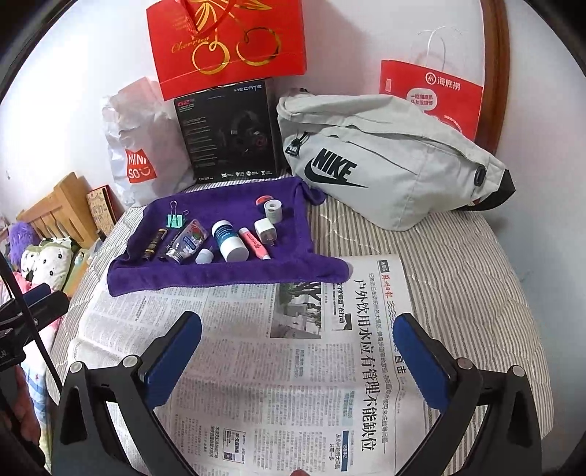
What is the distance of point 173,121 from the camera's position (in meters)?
0.41

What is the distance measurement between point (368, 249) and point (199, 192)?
35.0 cm

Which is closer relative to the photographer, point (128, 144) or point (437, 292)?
point (437, 292)

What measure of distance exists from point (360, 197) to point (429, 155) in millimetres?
137

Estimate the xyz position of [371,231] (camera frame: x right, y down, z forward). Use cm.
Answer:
(12.5, -3.0, 36.6)

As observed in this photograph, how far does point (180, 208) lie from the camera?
0.44 metres

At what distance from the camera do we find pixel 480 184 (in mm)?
261

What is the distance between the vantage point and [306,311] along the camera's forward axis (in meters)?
0.28

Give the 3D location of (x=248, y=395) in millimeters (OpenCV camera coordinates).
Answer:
(-51, 154, 197)

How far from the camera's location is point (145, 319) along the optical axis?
0.27 m

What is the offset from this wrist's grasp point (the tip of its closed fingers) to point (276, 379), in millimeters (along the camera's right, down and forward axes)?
(-24, 103, 83)

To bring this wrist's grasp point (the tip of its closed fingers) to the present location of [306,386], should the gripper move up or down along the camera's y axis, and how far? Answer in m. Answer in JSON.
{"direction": "down", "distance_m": 0.102}

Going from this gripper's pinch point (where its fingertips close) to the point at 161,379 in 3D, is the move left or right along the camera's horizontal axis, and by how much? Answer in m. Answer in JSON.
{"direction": "left", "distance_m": 0.052}

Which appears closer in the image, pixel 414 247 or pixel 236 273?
pixel 236 273

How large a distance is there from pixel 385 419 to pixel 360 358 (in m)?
0.08

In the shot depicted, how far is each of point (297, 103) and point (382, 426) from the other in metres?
0.50

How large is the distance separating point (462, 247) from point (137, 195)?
725 millimetres

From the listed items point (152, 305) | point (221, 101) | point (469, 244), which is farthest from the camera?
point (221, 101)

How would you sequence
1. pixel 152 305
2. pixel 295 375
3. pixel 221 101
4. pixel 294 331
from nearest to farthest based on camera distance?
pixel 295 375 < pixel 294 331 < pixel 152 305 < pixel 221 101

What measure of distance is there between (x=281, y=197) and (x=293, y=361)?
300 millimetres

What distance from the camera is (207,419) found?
177 mm

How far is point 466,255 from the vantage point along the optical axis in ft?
1.02

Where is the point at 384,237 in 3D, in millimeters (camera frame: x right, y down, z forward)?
(144, -20, 355)

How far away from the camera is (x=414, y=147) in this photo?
10.29 inches

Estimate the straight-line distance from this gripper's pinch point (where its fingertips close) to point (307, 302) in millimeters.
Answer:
158

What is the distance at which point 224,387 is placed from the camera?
203mm

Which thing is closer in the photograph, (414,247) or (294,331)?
(294,331)
